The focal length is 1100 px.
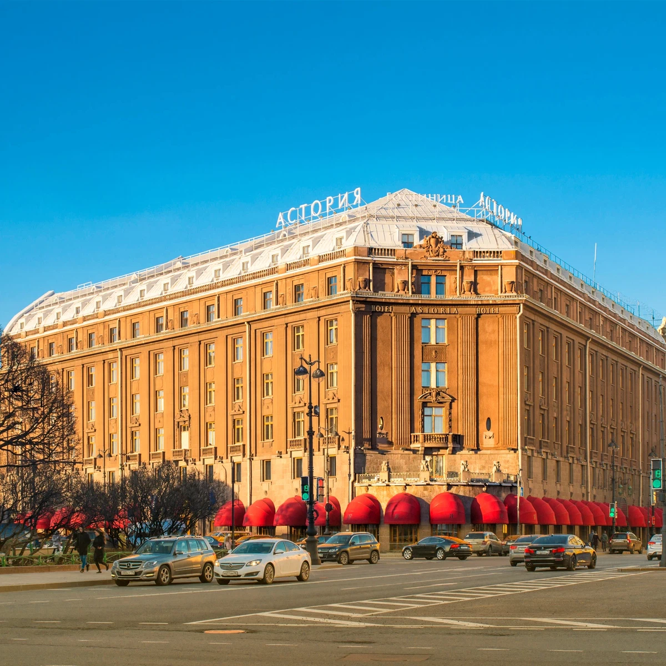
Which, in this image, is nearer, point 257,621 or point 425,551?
point 257,621

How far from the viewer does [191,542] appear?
39.3 metres

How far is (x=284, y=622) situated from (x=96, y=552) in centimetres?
2171

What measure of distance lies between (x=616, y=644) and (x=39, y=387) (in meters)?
41.6

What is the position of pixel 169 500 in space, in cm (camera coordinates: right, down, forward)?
(-1113, 1144, 7488)

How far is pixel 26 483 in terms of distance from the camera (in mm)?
57750

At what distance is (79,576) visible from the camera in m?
41.4

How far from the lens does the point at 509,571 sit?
47.9m

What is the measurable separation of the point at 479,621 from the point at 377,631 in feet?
9.83

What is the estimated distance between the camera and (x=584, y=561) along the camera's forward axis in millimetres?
49406

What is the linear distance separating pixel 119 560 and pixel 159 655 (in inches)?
775

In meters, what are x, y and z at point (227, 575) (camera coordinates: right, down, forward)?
(-3.55, 8.19, 37.06)

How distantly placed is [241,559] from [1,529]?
2262 centimetres

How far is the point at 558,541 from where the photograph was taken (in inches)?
1892

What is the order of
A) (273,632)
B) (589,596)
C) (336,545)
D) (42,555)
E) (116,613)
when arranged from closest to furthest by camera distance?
(273,632), (116,613), (589,596), (42,555), (336,545)

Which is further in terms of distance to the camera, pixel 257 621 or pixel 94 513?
pixel 94 513

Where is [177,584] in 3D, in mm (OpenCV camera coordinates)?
(-5479, 8858, 38688)

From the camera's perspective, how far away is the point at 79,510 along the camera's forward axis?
58.9 metres

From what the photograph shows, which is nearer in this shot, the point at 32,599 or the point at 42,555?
the point at 32,599

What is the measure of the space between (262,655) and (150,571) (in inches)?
771

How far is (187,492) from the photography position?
78312 millimetres

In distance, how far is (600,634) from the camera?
20922 mm

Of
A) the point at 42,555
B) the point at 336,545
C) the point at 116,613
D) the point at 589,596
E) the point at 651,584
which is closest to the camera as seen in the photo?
the point at 116,613
